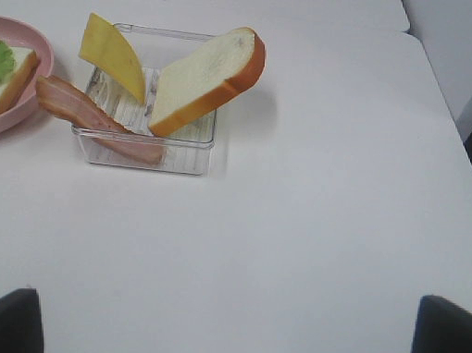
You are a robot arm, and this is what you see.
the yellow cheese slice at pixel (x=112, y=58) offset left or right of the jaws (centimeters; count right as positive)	-11.8
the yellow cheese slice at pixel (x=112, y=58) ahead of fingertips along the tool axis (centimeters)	41.6
